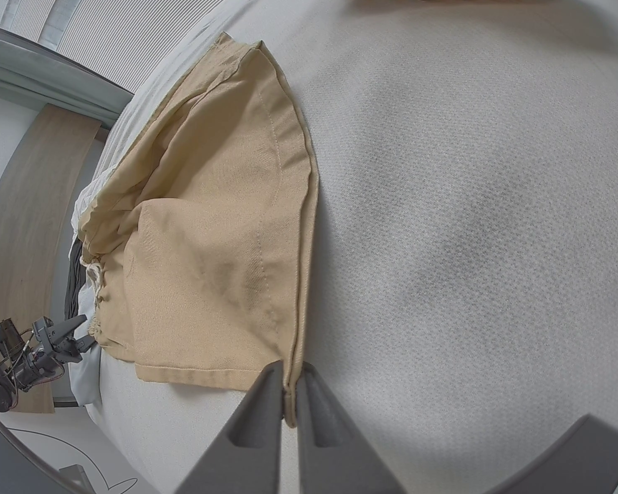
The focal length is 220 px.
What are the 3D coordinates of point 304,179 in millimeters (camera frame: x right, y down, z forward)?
(-2, -34, 107)

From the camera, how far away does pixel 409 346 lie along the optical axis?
0.245 feet

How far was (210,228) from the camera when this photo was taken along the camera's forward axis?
11.4cm

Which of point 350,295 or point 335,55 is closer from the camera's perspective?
point 350,295

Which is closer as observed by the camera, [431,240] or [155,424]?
[431,240]

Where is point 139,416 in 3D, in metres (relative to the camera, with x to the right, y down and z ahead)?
(-0.195, 0.203, 0.165)

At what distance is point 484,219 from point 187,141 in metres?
0.20

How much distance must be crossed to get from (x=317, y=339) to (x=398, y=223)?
0.06m

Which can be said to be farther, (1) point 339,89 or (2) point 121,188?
(2) point 121,188

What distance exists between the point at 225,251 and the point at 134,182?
171 mm

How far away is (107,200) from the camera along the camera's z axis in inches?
7.08

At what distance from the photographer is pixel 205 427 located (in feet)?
0.38

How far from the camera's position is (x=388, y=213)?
9.0 centimetres

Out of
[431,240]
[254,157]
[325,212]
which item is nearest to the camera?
[431,240]

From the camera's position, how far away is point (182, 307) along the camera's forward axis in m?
0.12

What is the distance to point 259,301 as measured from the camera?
0.10 m

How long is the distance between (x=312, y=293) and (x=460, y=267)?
6.3 centimetres

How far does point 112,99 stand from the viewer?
751 mm

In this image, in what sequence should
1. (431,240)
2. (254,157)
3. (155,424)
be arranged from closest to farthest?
(431,240)
(254,157)
(155,424)

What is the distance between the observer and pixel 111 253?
23.5 cm

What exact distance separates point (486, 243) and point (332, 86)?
0.392 ft

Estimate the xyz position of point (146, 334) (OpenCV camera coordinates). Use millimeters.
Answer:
(-110, 61, 117)
